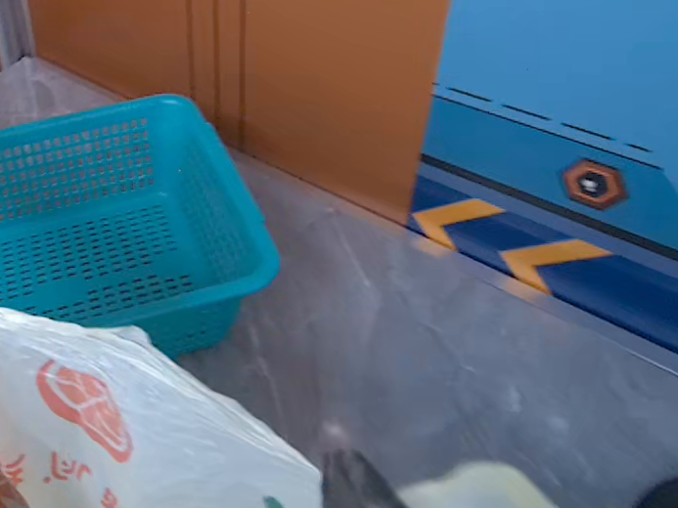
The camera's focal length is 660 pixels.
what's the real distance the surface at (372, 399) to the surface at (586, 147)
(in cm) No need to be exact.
26 centimeters.

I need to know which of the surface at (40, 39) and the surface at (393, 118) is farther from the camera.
The surface at (40, 39).

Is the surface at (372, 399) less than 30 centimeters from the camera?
No.

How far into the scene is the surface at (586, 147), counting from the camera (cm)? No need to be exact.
63 centimeters.

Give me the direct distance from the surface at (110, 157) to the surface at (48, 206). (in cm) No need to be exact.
9 centimeters.

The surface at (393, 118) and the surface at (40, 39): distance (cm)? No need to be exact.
54 centimeters.

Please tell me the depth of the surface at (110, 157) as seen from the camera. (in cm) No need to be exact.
68 centimeters.

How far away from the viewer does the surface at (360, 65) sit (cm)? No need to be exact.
67 centimeters.

